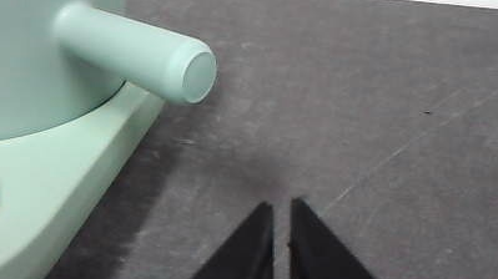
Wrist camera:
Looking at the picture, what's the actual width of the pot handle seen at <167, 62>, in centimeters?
2.8 cm.
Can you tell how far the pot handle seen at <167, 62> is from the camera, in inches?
9.8 in.
